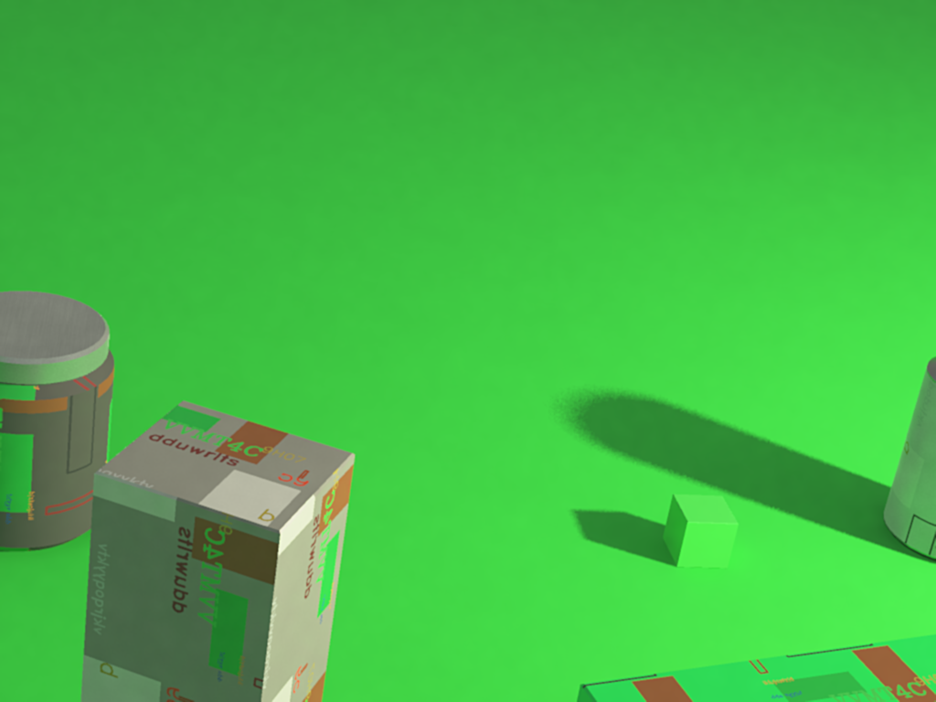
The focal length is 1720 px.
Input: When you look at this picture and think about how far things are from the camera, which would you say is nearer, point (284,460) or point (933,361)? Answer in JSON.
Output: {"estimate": "point (284,460)"}
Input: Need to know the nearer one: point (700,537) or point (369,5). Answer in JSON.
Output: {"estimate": "point (700,537)"}
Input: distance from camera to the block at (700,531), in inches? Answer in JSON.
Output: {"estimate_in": 37.6}
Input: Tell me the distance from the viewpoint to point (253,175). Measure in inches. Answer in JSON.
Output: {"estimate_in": 55.7}
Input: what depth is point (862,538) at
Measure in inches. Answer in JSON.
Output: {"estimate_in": 40.3}
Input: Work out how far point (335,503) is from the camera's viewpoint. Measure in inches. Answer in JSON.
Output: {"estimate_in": 24.3}
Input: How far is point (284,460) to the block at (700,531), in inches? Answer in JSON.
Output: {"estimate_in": 15.8}
